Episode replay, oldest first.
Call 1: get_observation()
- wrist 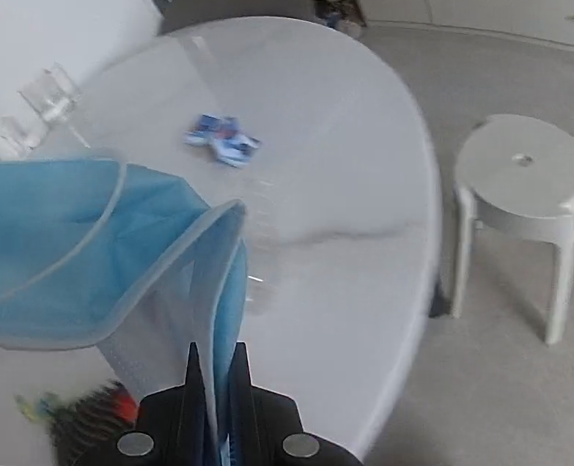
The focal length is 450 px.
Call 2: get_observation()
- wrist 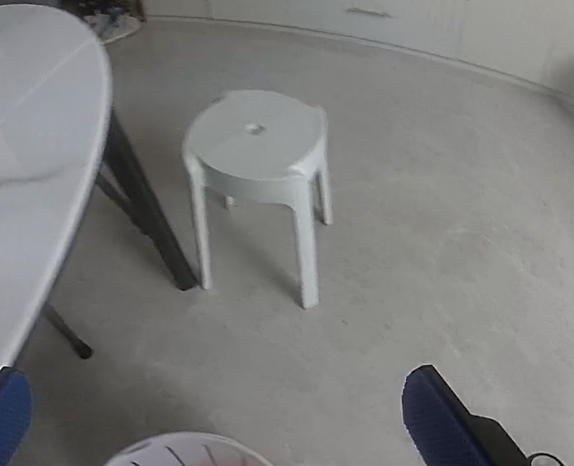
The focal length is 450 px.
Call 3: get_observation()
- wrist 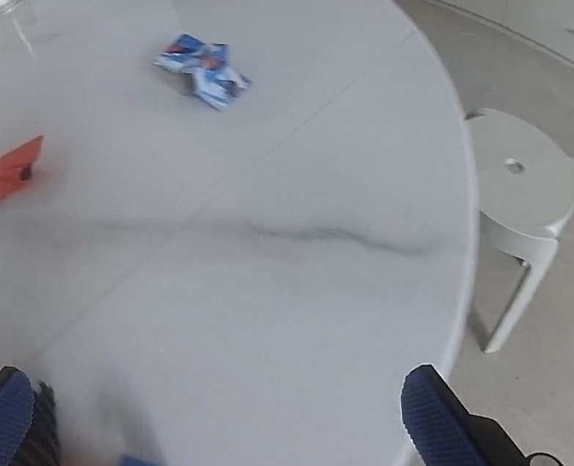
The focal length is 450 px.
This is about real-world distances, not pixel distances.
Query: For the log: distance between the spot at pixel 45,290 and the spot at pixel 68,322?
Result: 40 millimetres
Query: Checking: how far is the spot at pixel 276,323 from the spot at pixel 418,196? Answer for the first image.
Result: 181 millimetres
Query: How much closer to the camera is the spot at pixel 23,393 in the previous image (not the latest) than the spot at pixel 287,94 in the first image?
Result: 528 millimetres
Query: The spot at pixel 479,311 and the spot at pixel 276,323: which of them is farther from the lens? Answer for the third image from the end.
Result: the spot at pixel 479,311
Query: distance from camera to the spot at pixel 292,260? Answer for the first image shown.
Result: 431 millimetres
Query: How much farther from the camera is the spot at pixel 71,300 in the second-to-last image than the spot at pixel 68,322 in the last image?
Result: 842 millimetres
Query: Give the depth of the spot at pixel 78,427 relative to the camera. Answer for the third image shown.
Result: 260 millimetres
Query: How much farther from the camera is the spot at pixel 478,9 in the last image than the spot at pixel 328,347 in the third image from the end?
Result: 1316 millimetres
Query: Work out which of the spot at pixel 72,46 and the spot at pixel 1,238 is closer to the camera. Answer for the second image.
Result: the spot at pixel 1,238
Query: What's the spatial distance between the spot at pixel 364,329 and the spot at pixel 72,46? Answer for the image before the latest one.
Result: 887 millimetres
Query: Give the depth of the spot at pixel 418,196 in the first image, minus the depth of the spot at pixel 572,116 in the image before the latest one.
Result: -1189 millimetres
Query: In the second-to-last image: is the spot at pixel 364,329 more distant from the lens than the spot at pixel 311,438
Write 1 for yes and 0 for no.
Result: 1
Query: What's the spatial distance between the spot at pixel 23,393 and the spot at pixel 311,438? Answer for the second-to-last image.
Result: 939 millimetres
